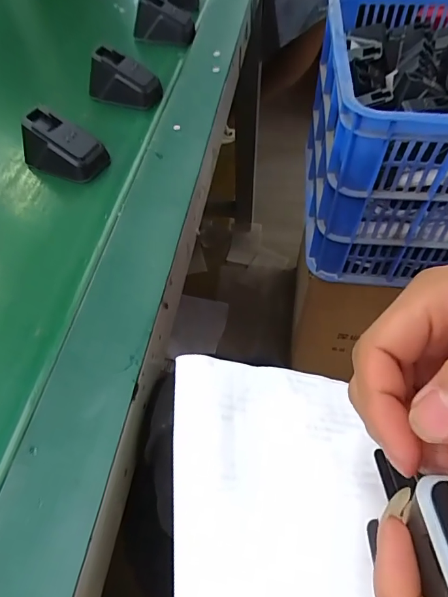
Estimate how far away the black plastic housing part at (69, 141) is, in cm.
35.8
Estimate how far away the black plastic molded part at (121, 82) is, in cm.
41.8
